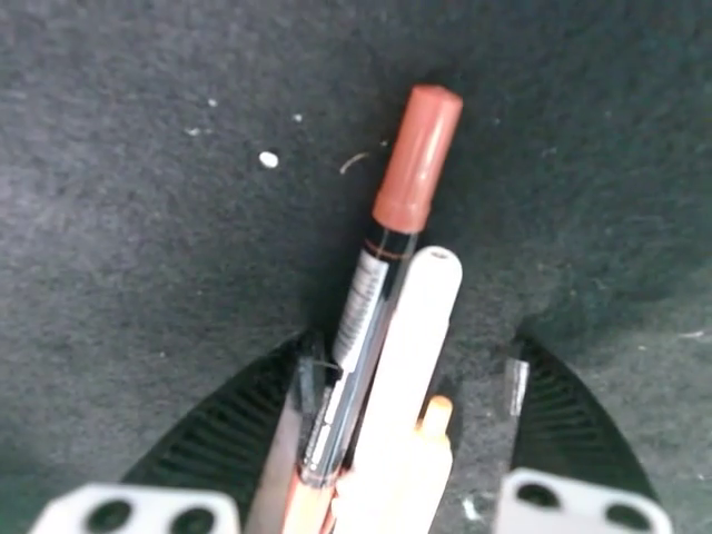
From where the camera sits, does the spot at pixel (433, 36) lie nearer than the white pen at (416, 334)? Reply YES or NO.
YES
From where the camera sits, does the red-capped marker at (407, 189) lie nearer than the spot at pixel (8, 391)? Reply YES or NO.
YES
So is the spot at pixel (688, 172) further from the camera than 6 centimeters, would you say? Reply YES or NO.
YES
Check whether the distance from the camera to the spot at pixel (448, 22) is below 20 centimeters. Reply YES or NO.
YES
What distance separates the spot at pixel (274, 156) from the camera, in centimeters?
10.8 centimeters
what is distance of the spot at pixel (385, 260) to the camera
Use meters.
0.110 meters
